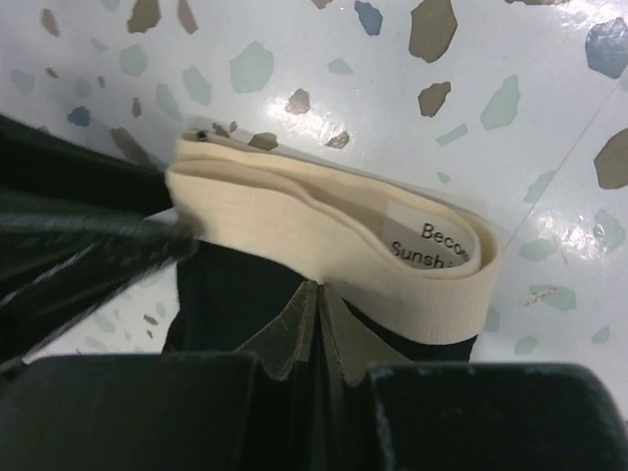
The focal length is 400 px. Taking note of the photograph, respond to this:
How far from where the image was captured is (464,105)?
12.8cm

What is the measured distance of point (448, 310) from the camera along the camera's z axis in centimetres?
13.1

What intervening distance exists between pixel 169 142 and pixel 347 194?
0.280 feet

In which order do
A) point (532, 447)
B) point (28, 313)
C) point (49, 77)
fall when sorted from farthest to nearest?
1. point (49, 77)
2. point (28, 313)
3. point (532, 447)

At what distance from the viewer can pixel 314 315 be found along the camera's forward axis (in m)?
0.11

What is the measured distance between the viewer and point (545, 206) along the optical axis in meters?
0.13

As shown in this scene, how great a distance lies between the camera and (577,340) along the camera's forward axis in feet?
0.48

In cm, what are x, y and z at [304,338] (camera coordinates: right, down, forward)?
(-0.2, 2.3, 9.0)

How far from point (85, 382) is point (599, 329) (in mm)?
168

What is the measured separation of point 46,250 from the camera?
130 millimetres

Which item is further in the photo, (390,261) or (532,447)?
(390,261)

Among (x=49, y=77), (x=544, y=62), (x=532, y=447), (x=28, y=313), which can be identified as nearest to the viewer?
(x=532, y=447)

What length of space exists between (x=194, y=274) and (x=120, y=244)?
0.05 meters

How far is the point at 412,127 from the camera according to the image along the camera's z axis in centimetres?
13.7

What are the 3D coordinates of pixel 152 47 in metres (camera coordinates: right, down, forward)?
(-0.065, -0.076, 0.160)

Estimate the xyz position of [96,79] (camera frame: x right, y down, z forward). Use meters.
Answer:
(-0.097, -0.070, 0.177)

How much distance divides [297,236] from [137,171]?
0.07m

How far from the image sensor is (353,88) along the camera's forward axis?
0.14 meters

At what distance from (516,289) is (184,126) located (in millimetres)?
151

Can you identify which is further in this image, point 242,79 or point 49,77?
point 49,77

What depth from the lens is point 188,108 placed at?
0.17m

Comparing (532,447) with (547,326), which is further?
(547,326)

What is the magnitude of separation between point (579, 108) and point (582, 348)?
0.09m
